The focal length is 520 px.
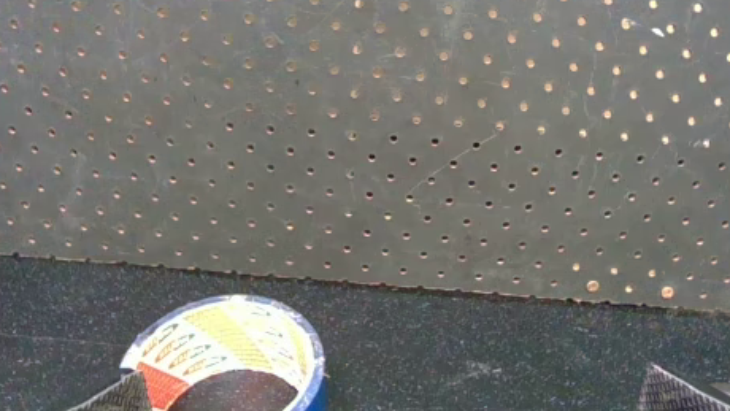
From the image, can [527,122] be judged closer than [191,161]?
Yes

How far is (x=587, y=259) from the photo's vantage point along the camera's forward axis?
336 millimetres

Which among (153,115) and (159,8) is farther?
(153,115)

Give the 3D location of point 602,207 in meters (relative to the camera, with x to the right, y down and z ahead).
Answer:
(0.152, 0.001, 0.323)

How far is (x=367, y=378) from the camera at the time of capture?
28.9 cm

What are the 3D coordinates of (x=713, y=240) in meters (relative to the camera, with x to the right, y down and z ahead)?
(0.227, 0.023, 0.323)

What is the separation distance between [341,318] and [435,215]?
8.9cm

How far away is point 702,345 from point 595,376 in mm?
84

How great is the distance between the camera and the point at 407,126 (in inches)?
12.51

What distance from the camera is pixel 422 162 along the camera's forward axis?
1.064 ft

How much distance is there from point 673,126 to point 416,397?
220 millimetres

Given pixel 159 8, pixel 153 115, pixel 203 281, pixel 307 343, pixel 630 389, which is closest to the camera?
pixel 307 343

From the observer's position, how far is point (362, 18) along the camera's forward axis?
299mm

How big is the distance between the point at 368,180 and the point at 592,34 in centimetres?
15.7

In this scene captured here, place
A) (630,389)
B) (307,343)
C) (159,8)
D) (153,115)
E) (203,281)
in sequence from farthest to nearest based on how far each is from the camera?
(203,281)
(153,115)
(159,8)
(630,389)
(307,343)

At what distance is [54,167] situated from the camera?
13.82 inches

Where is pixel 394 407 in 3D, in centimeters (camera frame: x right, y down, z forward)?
(1.6, 10.7, 27.3)

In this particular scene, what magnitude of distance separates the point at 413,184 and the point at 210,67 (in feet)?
0.466

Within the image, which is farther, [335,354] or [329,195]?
[329,195]

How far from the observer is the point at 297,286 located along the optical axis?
357mm

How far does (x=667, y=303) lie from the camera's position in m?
0.342

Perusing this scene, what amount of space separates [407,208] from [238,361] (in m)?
0.136

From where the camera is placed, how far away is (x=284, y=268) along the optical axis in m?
0.360
